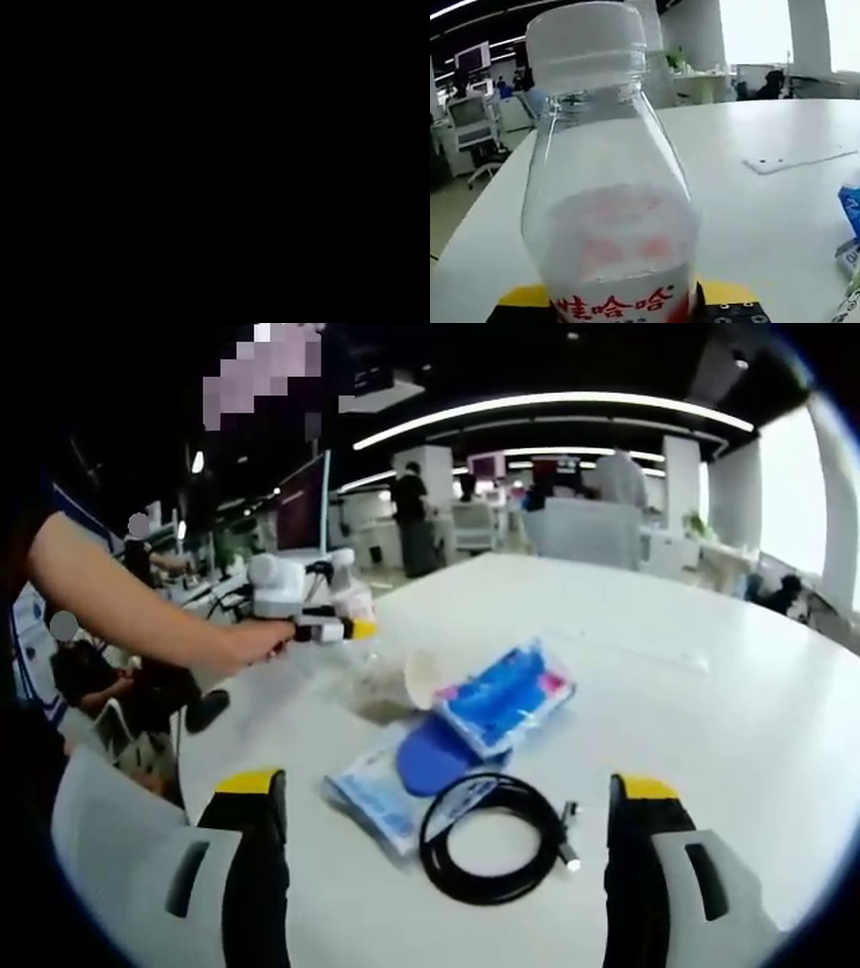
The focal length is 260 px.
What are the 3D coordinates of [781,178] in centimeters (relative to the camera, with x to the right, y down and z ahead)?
(20.2, 2.2, 34.0)

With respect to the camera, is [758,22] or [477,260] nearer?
[477,260]

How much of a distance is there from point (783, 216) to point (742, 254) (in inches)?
3.35

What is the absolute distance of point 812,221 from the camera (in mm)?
239

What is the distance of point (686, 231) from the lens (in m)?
0.072

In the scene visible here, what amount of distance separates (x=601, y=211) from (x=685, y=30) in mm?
6103

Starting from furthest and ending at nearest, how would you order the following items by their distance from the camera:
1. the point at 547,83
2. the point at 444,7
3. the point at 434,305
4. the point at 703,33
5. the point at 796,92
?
the point at 703,33 > the point at 444,7 > the point at 796,92 > the point at 434,305 > the point at 547,83

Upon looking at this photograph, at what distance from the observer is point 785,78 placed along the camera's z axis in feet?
8.379

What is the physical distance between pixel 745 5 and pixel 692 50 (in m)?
2.018

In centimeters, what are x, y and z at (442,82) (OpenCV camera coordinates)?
(-422.3, -176.6, 397.9)

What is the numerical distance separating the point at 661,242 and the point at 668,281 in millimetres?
13

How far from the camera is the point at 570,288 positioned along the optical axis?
65 mm

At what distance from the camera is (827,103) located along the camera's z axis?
36.08 inches

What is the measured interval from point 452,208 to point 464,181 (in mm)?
797

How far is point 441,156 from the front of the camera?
2.486 m

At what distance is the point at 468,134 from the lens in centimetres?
221.7

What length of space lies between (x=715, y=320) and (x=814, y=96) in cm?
287.1

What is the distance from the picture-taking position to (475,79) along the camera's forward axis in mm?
2653

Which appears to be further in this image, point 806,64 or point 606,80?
point 806,64

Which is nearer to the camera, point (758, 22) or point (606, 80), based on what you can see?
point (606, 80)

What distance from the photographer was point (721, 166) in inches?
15.70

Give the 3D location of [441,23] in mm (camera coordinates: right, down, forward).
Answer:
(-4013, -2928, 3382)

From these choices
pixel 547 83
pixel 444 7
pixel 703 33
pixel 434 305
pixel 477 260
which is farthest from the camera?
pixel 703 33
